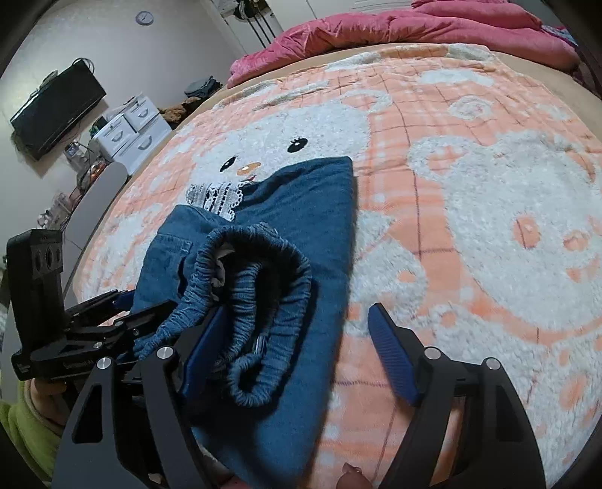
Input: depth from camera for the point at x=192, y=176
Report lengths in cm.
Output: The camera is 34.8 centimeters from the point at x=192, y=176.
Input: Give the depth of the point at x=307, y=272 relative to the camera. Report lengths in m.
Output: Its depth is about 0.118 meters.
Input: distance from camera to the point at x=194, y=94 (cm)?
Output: Depth: 181.5 centimeters.
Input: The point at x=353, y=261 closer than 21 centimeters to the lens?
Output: Yes
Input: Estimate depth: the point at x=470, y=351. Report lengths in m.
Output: Depth: 0.080 meters.
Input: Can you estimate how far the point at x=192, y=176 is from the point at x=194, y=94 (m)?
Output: They're about 2.255 meters apart.
